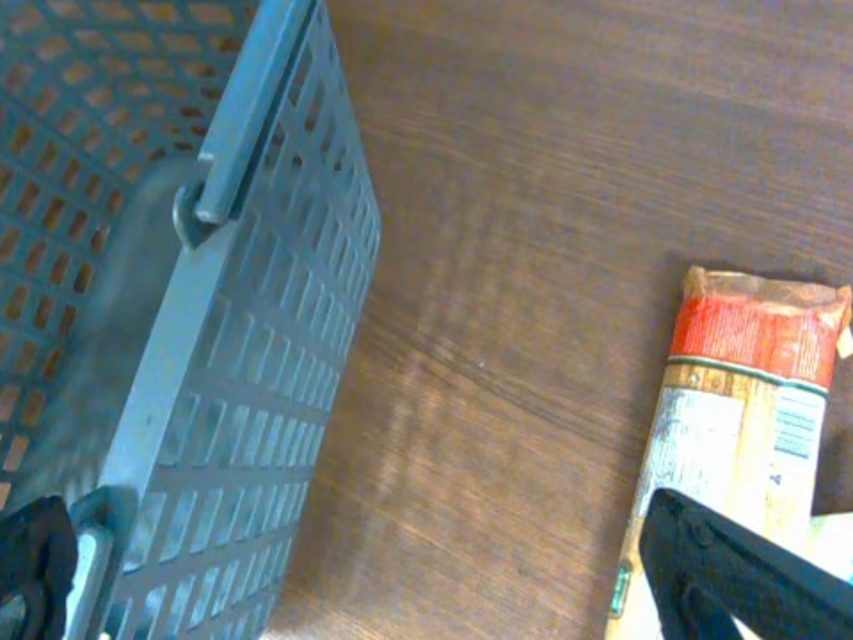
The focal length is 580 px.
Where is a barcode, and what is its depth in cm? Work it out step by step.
Pixel: (800, 406)
Opposite edges: (790, 456), (803, 392)
Size in pixels = sqrt((803 - 790)^2 + (456 - 392)^2) = 65 px
Actual size: about 3.8 cm
Depth = focal length * actual size / size in pixels = 580 * 3.8 / 65 = 33.9 cm
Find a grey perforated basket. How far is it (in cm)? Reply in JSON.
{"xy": [43, 354], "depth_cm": 44.6}
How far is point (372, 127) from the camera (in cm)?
49.7
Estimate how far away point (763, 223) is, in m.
0.390
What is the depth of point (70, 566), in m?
0.093
